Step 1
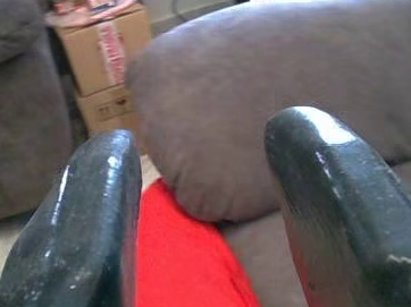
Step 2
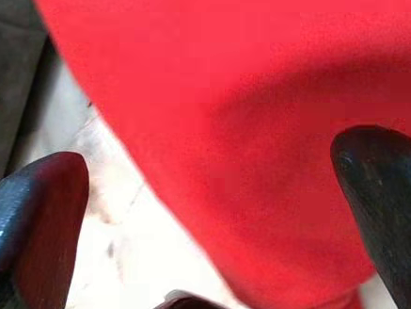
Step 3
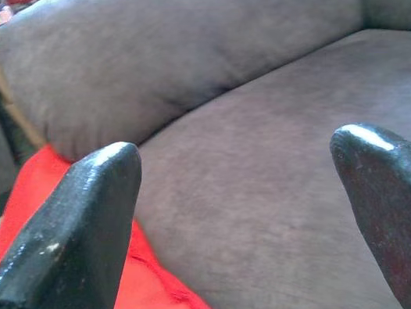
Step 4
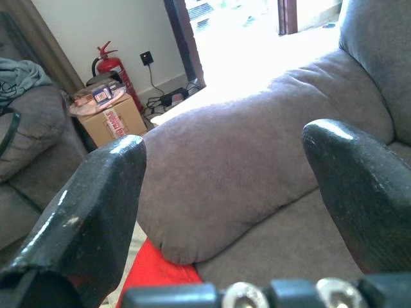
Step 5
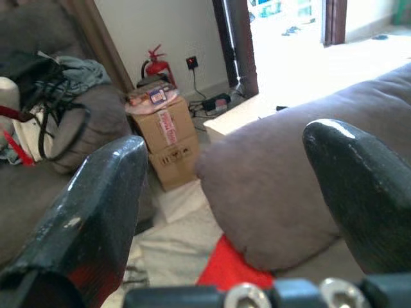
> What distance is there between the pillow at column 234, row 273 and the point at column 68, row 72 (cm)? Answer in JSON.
{"value_cm": 99.8}
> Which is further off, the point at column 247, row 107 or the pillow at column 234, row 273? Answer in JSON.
{"value": "point at column 247, row 107"}
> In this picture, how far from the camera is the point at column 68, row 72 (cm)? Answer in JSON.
{"value_cm": 104.2}
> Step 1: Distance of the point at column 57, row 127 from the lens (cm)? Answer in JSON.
{"value_cm": 100.2}
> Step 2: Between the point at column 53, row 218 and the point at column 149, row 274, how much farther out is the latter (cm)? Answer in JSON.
{"value_cm": 71.5}
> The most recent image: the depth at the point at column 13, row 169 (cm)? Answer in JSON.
{"value_cm": 93.7}
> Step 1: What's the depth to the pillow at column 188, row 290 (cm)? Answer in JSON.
{"value_cm": 40.9}
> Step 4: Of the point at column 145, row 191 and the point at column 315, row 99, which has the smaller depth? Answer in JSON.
{"value": "point at column 145, row 191"}
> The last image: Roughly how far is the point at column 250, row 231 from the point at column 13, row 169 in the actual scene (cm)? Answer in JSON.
{"value_cm": 92.7}
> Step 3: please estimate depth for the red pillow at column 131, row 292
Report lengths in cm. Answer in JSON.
{"value_cm": 22.5}
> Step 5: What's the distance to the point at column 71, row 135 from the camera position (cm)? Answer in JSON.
{"value_cm": 80.6}
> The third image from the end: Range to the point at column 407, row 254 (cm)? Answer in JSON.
{"value_cm": 6.8}
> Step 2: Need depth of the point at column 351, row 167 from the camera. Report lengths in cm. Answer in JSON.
{"value_cm": 9.0}
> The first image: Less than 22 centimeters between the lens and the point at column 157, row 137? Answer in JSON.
{"value": false}
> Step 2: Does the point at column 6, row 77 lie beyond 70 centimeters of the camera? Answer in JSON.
{"value": true}
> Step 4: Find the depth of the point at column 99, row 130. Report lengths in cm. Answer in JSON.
{"value_cm": 106.6}
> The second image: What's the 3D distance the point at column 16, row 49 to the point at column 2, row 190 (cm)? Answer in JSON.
{"value_cm": 90.8}
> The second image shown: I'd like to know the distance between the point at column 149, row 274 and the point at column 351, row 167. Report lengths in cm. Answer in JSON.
{"value_cm": 75.3}
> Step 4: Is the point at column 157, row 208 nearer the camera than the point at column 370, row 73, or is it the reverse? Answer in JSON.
{"value": "point at column 157, row 208"}
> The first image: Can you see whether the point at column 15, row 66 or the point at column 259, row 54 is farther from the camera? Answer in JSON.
{"value": "point at column 15, row 66"}
